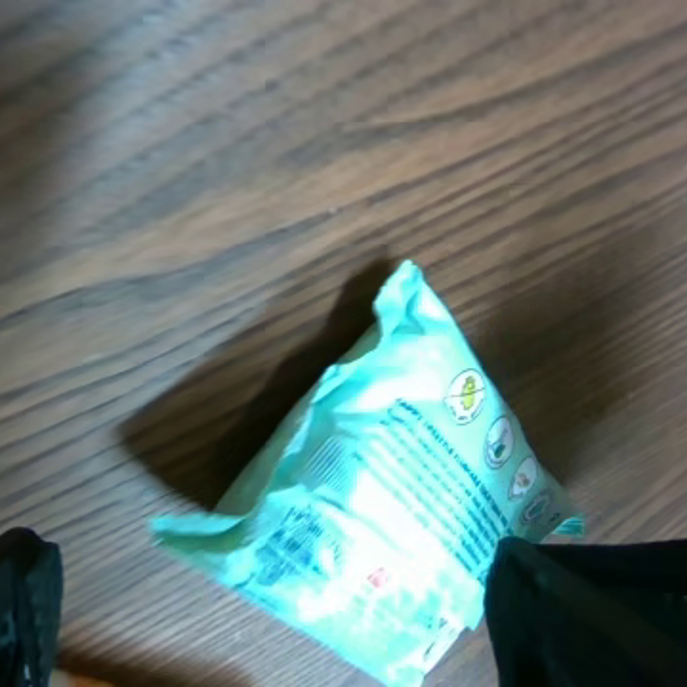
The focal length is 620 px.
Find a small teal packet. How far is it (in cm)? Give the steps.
Pixel: (394, 478)
Endpoints: (280, 617), (497, 391)
Span in the image = sqrt((497 - 280)**2 + (617 - 391)**2) = 313 px
True span ~ 7.2 cm
Distance from the camera = focal length * true span / span in the image = 620 * 7.2 / 313 = 14.3 cm
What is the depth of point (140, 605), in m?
0.157
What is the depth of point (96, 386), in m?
0.128
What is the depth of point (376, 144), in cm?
12.9
